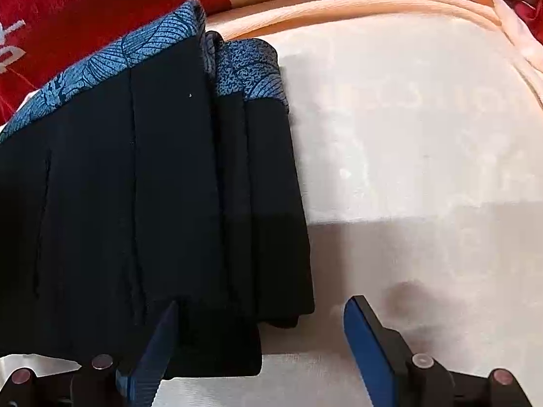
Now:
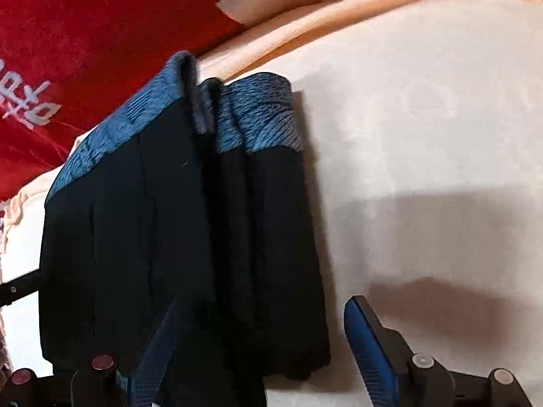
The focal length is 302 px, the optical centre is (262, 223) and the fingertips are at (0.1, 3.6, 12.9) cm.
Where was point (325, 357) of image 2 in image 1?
[311, 310]
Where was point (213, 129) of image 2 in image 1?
[214, 73]
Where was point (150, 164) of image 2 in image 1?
[139, 101]
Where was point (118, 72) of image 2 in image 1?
[97, 24]
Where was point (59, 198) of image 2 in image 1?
[9, 144]
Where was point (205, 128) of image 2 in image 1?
[211, 69]
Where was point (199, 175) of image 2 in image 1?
[208, 107]
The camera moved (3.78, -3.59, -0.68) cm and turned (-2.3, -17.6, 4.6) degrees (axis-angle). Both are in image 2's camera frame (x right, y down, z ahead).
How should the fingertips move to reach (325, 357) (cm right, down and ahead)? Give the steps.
Match in image 1: (311, 310)
Lens distortion: large, but it has little effect on this depth
With the camera's turn undone = (311, 310) rotated by (2.3, 17.6, -4.6) degrees = (421, 297)
Shift in x = 421 - 325 = 96 px
Pixels from centre = 421 - 262 = 159 px
Depth = (focal length * move right - pixels from centre * move ahead) / shift = (302 * 3.78 - 159 * (-0.68)) / 96 = (1141.56 - (-108.12)) / 96 = 1249.68 / 96 = 13.0 cm
Right of the camera ≈ 3.0 cm
Down from the camera ≈ 6.3 cm
From the fingertips = (right, down, depth) - fingertips = (3.0, 6.3, 13.0) - (0.1, 3.6, 12.9) = (2.9, 2.7, 0.1) cm
Would the fingertips close on that exact spot? no
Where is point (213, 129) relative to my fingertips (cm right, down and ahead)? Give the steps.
Match in image 1: (214, 73)
Lens distortion: large, but it has little effect on this depth
With the camera's turn undone = (214, 73) rotated by (2.3, 17.6, -4.6) degrees = (295, 59)
Shift in x = 295 - 213 = 82 px
Pixels from centre = 295 - 262 = 33 px
Depth = (focal length * move right - pixels from centre * move ahead) / shift = (302 * 3.78 - 33 * (-0.68)) / 82 = (1141.56 - (-22.44)) / 82 = 1164 / 82 = 14.2 cm
Right of the camera ≈ -2.4 cm
Down from the camera ≈ -4.6 cm
From the fingertips = (right, down, depth) - fingertips = (-2.4, -4.6, 14.2) - (0.1, 3.6, 12.9) = (-2.5, -8.2, 1.3) cm
Would the fingertips close on that exact spot? no
